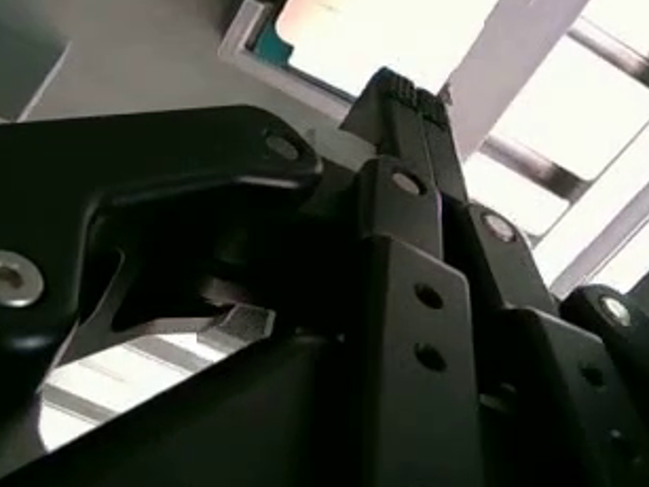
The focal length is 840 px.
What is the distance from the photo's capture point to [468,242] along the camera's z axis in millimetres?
125

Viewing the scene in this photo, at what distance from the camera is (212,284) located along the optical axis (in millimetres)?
113

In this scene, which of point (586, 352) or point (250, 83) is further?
point (250, 83)

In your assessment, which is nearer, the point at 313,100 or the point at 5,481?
the point at 5,481

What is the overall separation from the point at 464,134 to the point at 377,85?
0.069 metres

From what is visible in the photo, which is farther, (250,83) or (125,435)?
(250,83)

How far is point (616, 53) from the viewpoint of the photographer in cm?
21.9

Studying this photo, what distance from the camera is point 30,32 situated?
0.683ft

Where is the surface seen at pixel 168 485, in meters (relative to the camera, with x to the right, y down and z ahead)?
(-0.013, 0.019, 0.069)

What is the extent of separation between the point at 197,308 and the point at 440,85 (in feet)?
0.356

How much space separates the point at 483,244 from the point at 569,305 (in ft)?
0.050

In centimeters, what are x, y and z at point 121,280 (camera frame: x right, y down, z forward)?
(-2.5, 0.5, 10.5)

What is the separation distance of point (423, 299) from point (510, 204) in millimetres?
154

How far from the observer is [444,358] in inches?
3.48

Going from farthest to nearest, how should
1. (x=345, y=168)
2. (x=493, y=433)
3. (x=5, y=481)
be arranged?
(x=345, y=168) → (x=493, y=433) → (x=5, y=481)

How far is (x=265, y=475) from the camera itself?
74mm

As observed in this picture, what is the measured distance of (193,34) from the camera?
20.8cm

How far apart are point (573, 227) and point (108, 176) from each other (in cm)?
18.5

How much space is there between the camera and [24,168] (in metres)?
0.090

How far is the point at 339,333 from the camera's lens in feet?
0.320

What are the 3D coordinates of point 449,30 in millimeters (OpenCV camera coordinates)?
(29, -49, 191)

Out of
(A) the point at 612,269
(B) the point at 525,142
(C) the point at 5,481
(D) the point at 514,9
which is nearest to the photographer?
(C) the point at 5,481

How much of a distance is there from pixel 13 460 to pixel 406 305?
0.043 m
